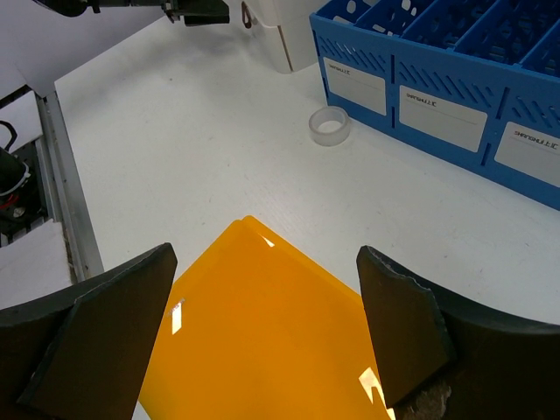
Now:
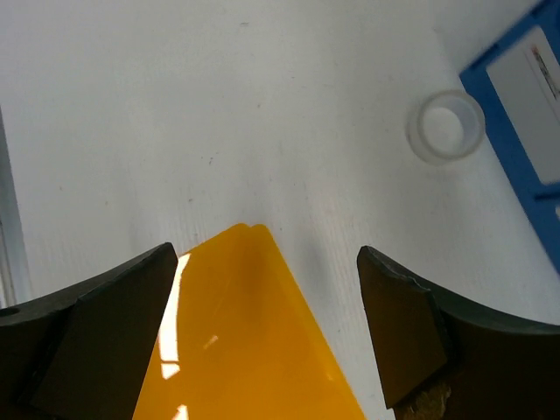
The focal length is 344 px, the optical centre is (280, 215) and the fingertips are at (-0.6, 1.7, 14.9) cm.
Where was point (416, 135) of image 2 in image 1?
[317, 137]
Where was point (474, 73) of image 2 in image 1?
[328, 95]
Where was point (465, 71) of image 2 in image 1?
[325, 99]
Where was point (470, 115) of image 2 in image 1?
[336, 113]
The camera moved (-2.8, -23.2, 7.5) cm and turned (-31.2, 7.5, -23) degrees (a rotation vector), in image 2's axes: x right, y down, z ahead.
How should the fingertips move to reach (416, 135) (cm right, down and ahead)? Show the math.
In image 1: (317, 137)
Lens distortion: small
Corrected for the turn = (317, 137) rotated by (31.2, -7.5, 23) degrees = (358, -85)
Shift in y = -85 - 135 = -220 px
Pixels from centre = -85 - 215 = -300 px
Depth = (focal length * move down - pixels from centre * move ahead) / shift = (344 * (-23.2) - (-300) * 7.5) / (-220) = (-7980.8 - (-2250)) / (-220) = -5730.8 / (-220) = 26.0 cm
Right of the camera = (x - centre x) * depth / focal length = (416 - 280) * 26.0 / 344 = 10.3 cm
Down from the camera = (y - centre y) * depth / focal length = (135 - 215) * 26.0 / 344 = -6.0 cm
Offset = (right, down, depth) - fingertips = (10.3, -6.0, 26.0) - (-0.6, 1.7, 14.9) = (10.9, -7.7, 11.1) cm
Would closing now pinch that exact spot? no
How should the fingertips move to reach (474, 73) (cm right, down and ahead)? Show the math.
In image 1: (328, 95)
Lens distortion: small
Corrected for the turn = (328, 95) rotated by (31.2, -7.5, 23) degrees = (402, -148)
Shift in y = -148 - 73 = -221 px
Pixels from centre = -148 - 215 = -363 px
Depth = (focal length * move down - pixels from centre * move ahead) / shift = (344 * (-23.2) - (-363) * 7.5) / (-221) = (-7980.8 - (-2722.5)) / (-221) = -5258.3 / (-221) = 23.8 cm
Right of the camera: about 13.6 cm
Down from the camera: about -9.9 cm
Offset = (right, down, depth) - fingertips = (13.6, -9.9, 23.8) - (-0.6, 1.7, 14.9) = (14.2, -11.6, 8.9) cm
Would closing now pinch that exact spot? no
